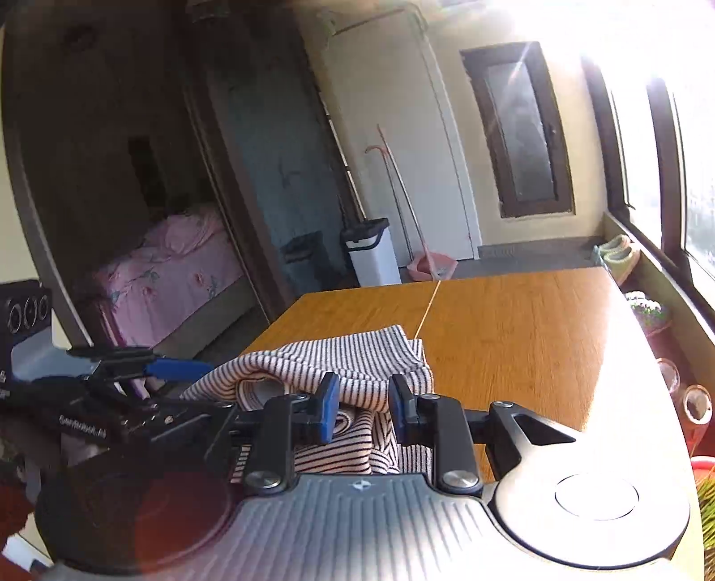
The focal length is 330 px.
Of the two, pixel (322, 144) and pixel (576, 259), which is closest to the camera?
That would be pixel (576, 259).

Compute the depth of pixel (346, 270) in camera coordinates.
Roughly 7.1 ft.

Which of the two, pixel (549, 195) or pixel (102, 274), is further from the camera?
I'd go with pixel (549, 195).

